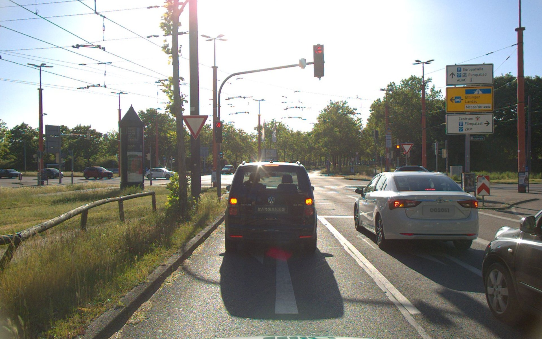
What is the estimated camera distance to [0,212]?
51.2ft

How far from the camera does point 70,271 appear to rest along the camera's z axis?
5361 mm

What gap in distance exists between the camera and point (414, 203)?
26.7 feet

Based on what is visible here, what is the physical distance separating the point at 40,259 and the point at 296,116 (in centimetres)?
3193

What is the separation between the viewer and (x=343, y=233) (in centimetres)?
1088

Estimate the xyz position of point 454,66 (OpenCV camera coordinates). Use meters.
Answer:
(8.81, -4.70, 22.39)

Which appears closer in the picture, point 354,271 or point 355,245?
point 354,271

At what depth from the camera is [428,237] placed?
8.09m

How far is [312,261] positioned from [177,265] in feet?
7.42

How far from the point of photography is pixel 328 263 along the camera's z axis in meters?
7.39

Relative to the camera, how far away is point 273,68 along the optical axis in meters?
17.6

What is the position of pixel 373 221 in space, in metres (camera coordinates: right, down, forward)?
(2.13, 1.13, 9.94)

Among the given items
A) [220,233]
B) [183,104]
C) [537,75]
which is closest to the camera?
[220,233]

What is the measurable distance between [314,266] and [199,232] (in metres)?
3.50

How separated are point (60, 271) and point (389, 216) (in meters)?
5.76

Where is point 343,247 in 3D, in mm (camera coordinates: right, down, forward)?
(1349, 1508, 8993)

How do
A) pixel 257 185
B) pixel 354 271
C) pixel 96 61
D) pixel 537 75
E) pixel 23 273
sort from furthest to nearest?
pixel 537 75 → pixel 96 61 → pixel 257 185 → pixel 354 271 → pixel 23 273

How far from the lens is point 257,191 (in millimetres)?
9686

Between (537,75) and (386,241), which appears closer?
(386,241)

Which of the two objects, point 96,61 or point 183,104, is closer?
point 183,104

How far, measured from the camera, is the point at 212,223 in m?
11.3

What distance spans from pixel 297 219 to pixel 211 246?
6.73 feet

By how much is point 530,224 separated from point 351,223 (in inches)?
352
